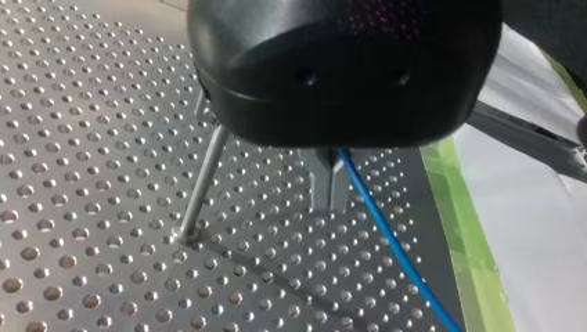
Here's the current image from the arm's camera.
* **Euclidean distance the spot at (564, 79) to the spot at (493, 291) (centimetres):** 68
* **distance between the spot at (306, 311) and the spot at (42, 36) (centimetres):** 31
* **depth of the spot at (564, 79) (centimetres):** 85
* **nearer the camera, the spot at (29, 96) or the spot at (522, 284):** spot at (29, 96)
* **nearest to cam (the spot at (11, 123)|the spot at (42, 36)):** spot at (11, 123)
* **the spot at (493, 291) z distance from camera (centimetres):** 37
